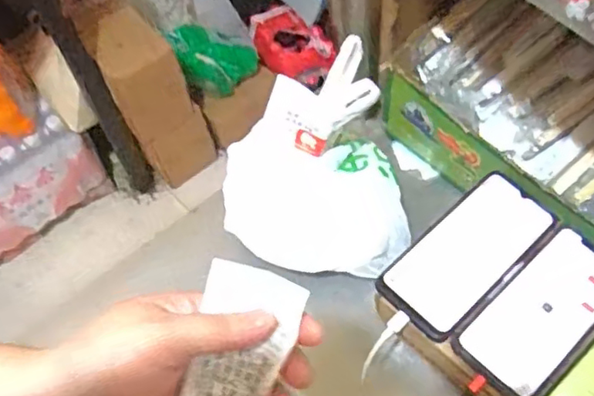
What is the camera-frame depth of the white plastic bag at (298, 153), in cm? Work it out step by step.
Edges: (352, 35), (352, 276)
Actual size across the view: about 22.4 cm
Size in pixels = 276 - 35 = 241 px
Focal length: about 600 px
Distance = focal length * actual size / size in pixels = 600 * 22.4 / 241 = 55.8 cm
